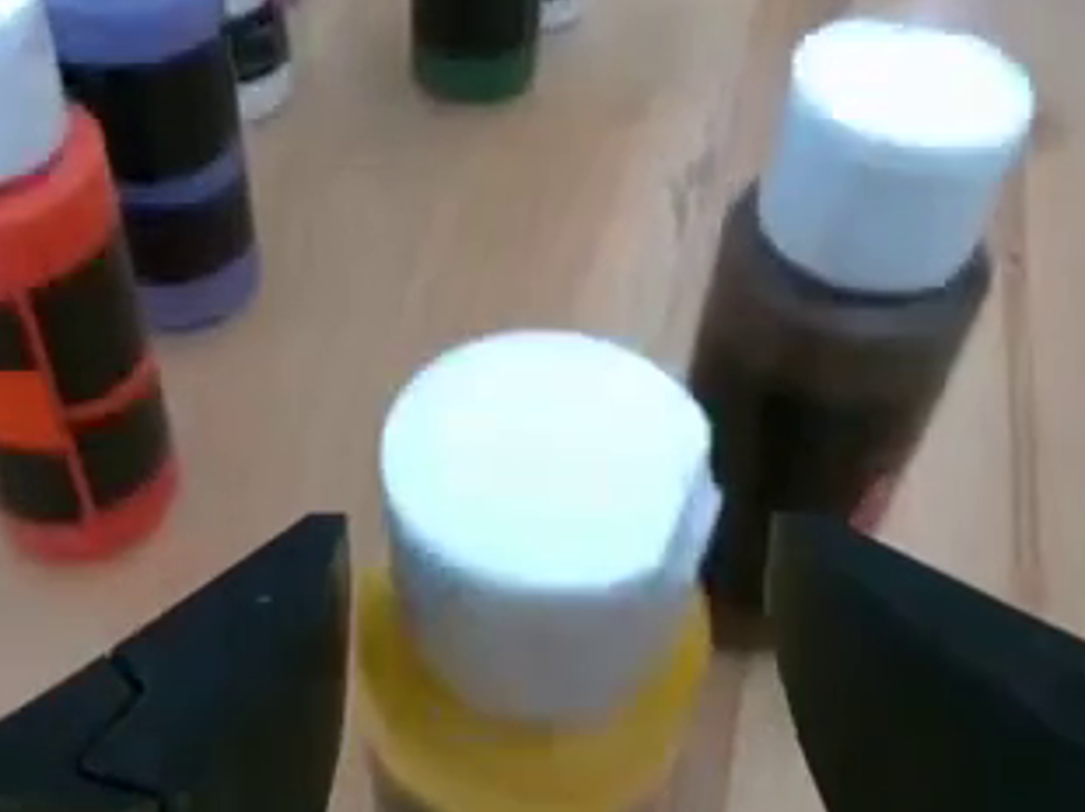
### Name the side of the white cap seen at (547, 442) where the brown bottle seen at (848, 267) is, left or right.
Right

### If the image were rotated 180 degrees, which side of the brown bottle seen at (848, 267) would the white cap seen at (547, 442) be on, right or left?
Right

### If a lamp at the camera lit two equally pale objects, which would get more light, the brown bottle seen at (848, 267) or the white cap seen at (547, 442)?
The white cap

